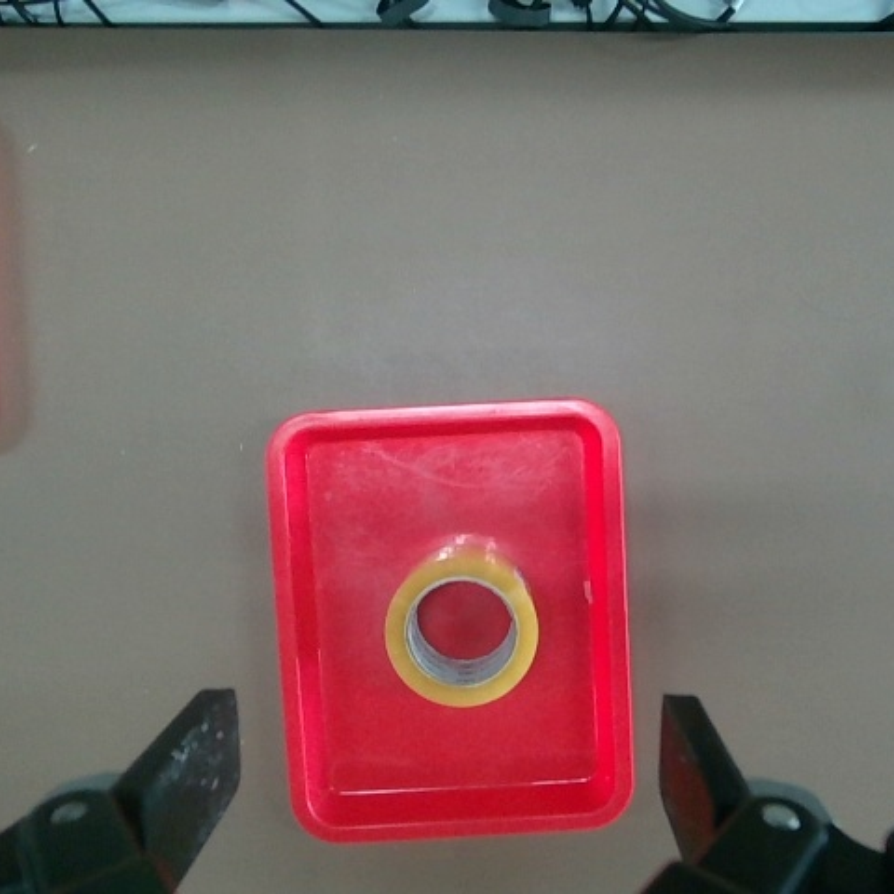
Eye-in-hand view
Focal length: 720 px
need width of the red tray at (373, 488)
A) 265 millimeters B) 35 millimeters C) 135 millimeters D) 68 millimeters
A
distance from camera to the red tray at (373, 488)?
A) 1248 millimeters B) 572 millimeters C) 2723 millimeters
B
